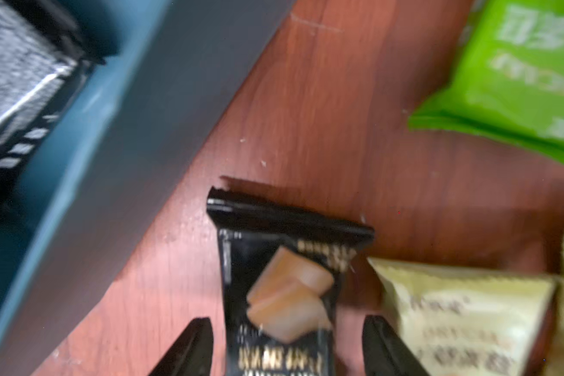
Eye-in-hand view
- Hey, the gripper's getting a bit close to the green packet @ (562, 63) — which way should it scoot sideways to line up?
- right
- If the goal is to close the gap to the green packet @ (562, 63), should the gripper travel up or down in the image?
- up
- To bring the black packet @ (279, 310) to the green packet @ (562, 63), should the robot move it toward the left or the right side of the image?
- right
